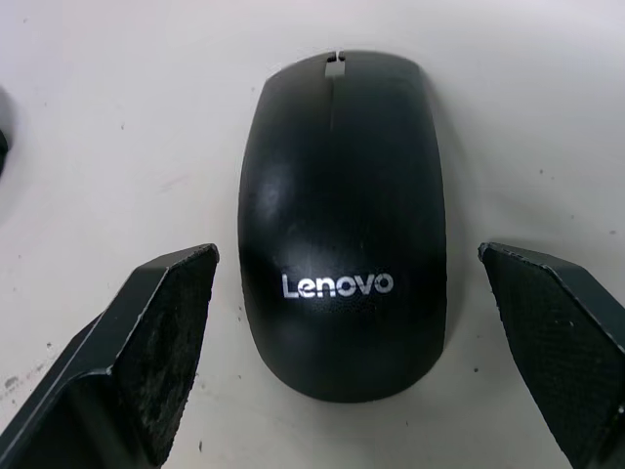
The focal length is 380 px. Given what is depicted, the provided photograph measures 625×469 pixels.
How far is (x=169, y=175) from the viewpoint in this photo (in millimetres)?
137

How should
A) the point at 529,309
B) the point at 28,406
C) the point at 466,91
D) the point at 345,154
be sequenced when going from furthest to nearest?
the point at 466,91, the point at 345,154, the point at 529,309, the point at 28,406

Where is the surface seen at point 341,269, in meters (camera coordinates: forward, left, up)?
(0.088, -0.006, -0.010)

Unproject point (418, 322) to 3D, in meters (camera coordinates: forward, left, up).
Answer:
(0.088, -0.024, -0.022)

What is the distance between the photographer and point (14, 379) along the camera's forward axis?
0.116 meters

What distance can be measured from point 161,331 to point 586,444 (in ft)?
0.243

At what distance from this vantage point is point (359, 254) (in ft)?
0.289

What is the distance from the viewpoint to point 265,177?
0.102 m

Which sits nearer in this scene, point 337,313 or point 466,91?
point 337,313

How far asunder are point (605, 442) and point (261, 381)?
74mm

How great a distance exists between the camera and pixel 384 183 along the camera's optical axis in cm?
9.4

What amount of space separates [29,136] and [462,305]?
7.18 inches

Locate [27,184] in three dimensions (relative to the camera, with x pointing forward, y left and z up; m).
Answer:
(0.151, 0.114, 0.017)

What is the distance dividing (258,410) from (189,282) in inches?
1.54

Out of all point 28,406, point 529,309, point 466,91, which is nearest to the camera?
point 28,406

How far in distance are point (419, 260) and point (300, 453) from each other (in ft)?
0.184

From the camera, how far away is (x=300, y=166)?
3.88 inches

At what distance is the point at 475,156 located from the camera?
0.117m

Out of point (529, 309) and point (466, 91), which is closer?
point (529, 309)

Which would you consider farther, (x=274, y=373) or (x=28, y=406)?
(x=274, y=373)

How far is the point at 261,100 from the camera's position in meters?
0.123

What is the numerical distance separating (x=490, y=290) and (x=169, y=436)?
8.4 centimetres

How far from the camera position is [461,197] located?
0.371 feet
